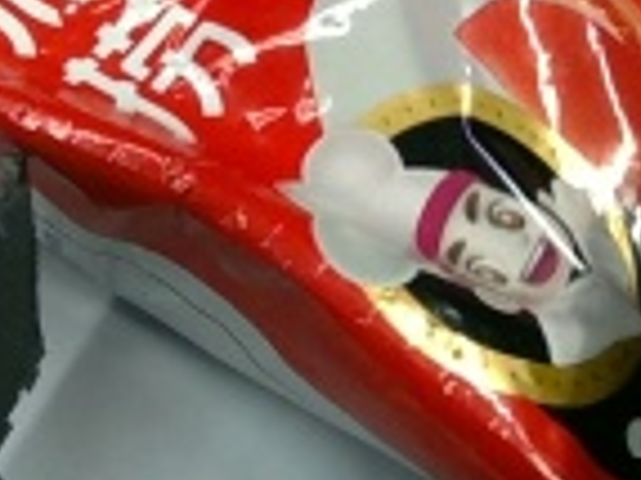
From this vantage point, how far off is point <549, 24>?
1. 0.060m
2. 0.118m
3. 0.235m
2. 0.118m
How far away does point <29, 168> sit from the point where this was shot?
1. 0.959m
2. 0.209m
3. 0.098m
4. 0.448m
3. 0.098m
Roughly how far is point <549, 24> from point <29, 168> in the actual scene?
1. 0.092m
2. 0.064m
2. 0.064m
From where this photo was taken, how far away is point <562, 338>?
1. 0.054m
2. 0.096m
2. 0.096m
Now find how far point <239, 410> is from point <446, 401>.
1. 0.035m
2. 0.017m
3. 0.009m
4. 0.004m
1. 0.035m
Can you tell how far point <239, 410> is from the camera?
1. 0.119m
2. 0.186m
1. 0.119m
